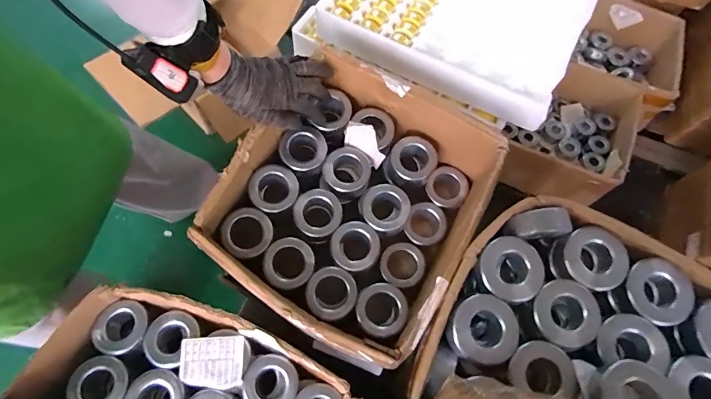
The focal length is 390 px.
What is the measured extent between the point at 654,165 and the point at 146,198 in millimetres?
1394

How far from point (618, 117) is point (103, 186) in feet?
3.944

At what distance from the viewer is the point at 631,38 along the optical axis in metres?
1.238

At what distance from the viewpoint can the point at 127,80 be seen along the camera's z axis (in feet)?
3.802

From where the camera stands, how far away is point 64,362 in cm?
43.9

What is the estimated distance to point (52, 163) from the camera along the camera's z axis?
0.546 meters

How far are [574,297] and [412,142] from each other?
293 mm

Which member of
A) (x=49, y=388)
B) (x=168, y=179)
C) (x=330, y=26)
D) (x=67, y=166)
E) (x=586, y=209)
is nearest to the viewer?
(x=49, y=388)

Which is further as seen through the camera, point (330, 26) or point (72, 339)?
point (330, 26)

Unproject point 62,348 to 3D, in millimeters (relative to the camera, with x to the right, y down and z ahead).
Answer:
(-328, 167, 440)

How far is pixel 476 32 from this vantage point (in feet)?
2.250

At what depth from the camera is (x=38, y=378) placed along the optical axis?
1.377 ft

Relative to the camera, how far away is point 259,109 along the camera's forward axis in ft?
1.620

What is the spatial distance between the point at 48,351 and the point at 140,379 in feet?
0.342

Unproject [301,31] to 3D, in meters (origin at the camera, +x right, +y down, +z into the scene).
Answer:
(-0.099, -0.307, 0.717)

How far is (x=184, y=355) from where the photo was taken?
446 mm

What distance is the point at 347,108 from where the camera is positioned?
605 millimetres

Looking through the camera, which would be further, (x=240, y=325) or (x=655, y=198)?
(x=655, y=198)

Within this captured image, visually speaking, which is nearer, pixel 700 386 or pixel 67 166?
pixel 700 386

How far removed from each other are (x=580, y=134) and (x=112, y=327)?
1.132m

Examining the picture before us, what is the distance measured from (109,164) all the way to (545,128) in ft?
3.369

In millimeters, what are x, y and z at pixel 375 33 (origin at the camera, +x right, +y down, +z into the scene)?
(32, -270, 638)

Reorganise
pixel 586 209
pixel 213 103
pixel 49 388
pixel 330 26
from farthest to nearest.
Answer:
pixel 213 103 → pixel 330 26 → pixel 586 209 → pixel 49 388
